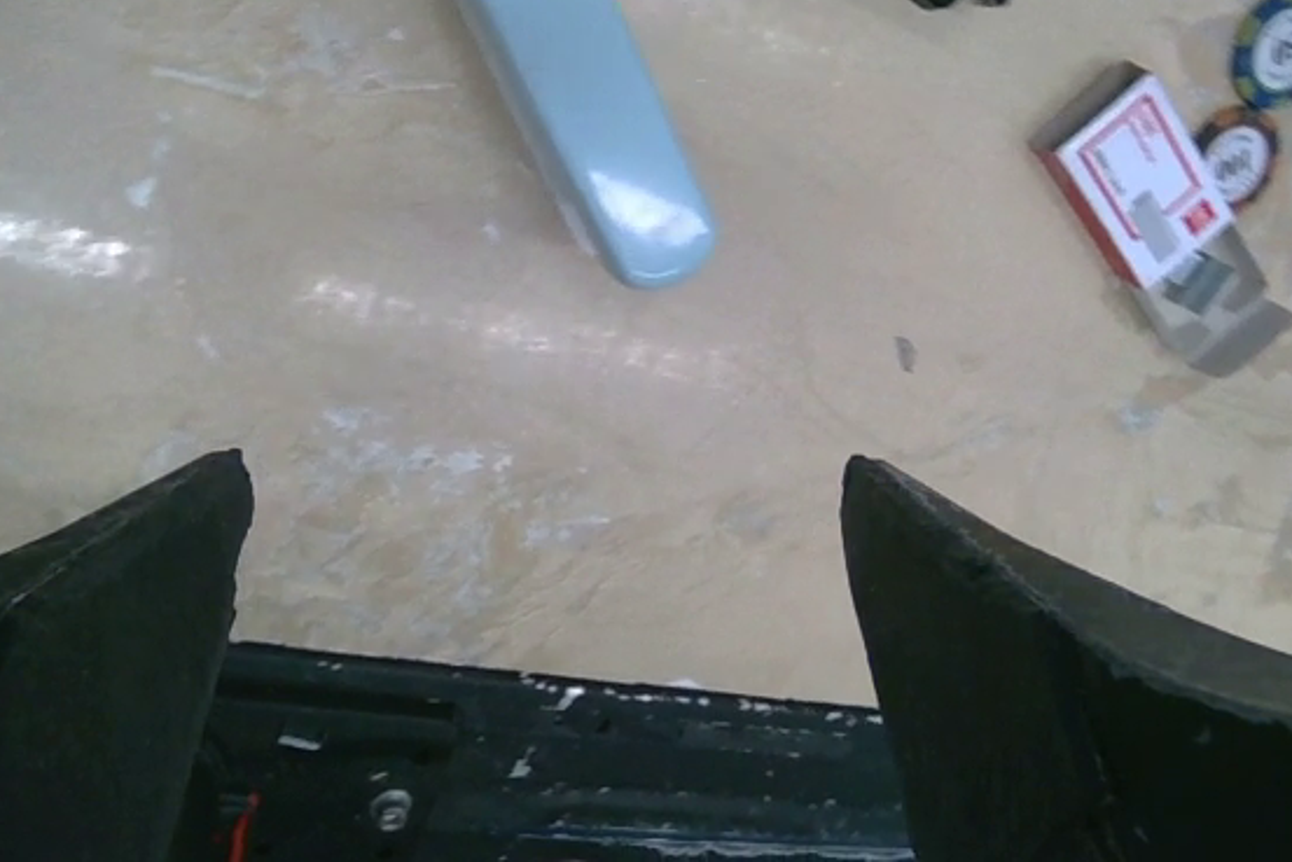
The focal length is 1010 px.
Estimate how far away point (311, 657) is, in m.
0.310
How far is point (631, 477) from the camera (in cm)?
32.2
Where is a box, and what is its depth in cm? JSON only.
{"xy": [1117, 150], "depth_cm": 30.9}
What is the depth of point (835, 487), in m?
0.347
